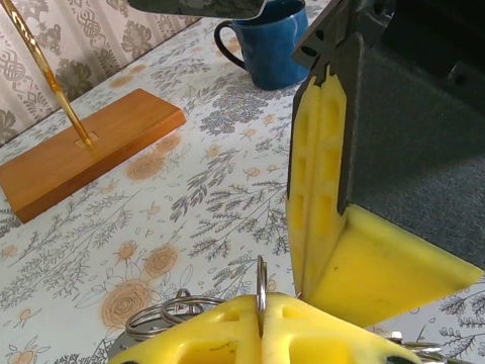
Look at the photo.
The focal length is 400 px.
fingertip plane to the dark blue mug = 0.393 m
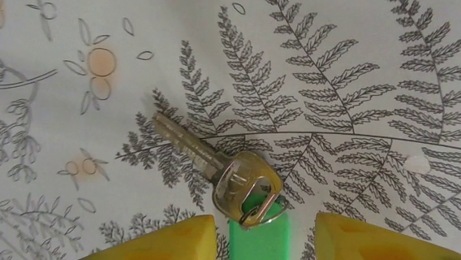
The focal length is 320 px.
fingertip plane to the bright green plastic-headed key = 0.012 m
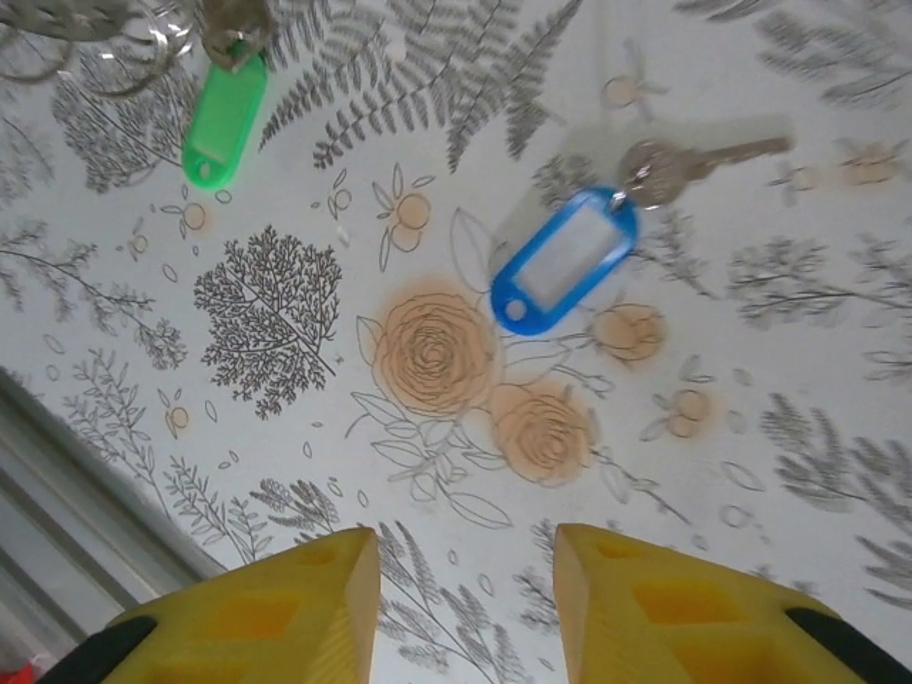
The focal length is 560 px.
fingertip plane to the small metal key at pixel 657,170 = 0.085 m
